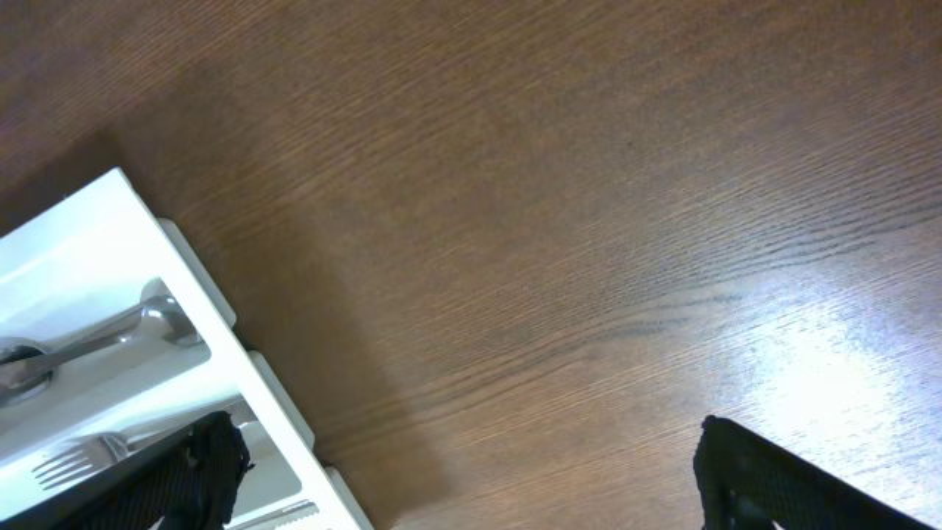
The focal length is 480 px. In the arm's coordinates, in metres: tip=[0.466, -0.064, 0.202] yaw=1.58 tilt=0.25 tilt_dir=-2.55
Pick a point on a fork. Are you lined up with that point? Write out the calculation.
Fork: at (99, 449)
Going straight down, the gripper lands at: (515, 246)
Error right in the picture: about -0.329 m
Error up in the picture: about -0.178 m
Picture right, in the arm's axes = (cos(yaw), sin(yaw)) = (cos(1.58), sin(1.58)) = (-0.009, 1.000)
Picture up, in the arm's axes = (-sin(yaw), cos(yaw)) = (-1.000, -0.009)
Move = error right * picture right + error up * picture up = -0.329 * (-0.009, 1.000) + (-0.178) * (-1.000, -0.009) = (0.181, -0.327) m
Target = tip + move = (0.466, -0.064) + (0.181, -0.327) = (0.647, -0.391) m
Length of the move = sqrt(0.181^2 + (-0.327)^2) = 0.374 m
Lined up (within 0.02 m)? 0.374 >= 0.02, so no
